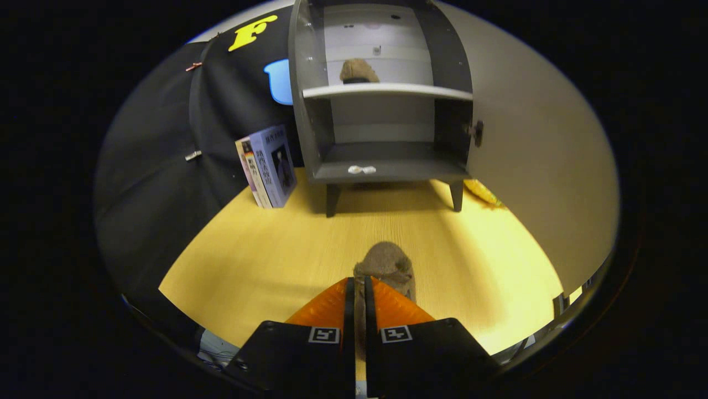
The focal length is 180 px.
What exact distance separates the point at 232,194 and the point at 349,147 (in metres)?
0.680

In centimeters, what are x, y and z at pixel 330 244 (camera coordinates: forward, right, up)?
(36.0, -5.7, -8.8)

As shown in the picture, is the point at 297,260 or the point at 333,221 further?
the point at 333,221

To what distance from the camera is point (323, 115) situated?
0.408 meters

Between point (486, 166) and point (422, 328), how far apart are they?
1.041ft

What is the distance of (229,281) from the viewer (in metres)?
0.274

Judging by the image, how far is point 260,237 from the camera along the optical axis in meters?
0.389

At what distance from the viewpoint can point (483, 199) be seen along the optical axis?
1.458ft

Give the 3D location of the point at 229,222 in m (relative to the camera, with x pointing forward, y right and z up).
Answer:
(0.452, -0.394, -0.055)

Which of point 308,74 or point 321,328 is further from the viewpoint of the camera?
point 308,74

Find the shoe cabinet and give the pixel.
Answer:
(381,93)

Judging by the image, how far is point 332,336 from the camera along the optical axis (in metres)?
0.060

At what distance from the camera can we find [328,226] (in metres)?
0.409

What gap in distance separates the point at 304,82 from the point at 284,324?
39.2 cm

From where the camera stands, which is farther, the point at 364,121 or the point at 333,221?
the point at 364,121

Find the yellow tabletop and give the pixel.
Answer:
[248,261]

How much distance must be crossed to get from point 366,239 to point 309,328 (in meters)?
0.303

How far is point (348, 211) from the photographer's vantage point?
1.481 ft

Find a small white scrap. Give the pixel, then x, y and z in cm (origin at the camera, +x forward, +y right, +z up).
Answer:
(358,169), at (37.5, 0.1, 8.9)

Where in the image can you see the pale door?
(542, 166)

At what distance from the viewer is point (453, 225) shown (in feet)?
1.221
